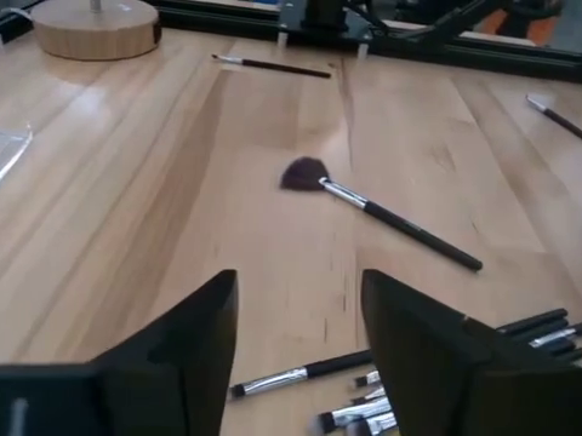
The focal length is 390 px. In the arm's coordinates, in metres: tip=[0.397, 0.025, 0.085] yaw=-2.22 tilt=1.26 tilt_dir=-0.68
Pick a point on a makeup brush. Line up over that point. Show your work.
Makeup brush: pixel (304, 177)
Going straight down, the gripper lands at: (271, 434)
Gap right in the picture ~ 0.025 m
Gap up in the picture ~ 0.185 m
Picture right, in the arm's axes = (cos(yaw), sin(yaw)) = (cos(-2.22), sin(-2.22)) = (-0.605, -0.797)
Picture up, in the arm's axes = (-sin(yaw), cos(yaw)) = (0.797, -0.605)
Move = gap right * picture right + gap up * picture up = 0.025 * (-0.605, -0.797) + 0.185 * (0.797, -0.605) = (0.132, -0.132) m
Goal = tip + move = (0.397, 0.025) + (0.132, -0.132) = (0.529, -0.107) m
Length of the move = sqrt(0.132**2 + (-0.132)**2) = 0.187 m
Lined up before the move (within 0.02 m)? 0.187 >= 0.02, so no
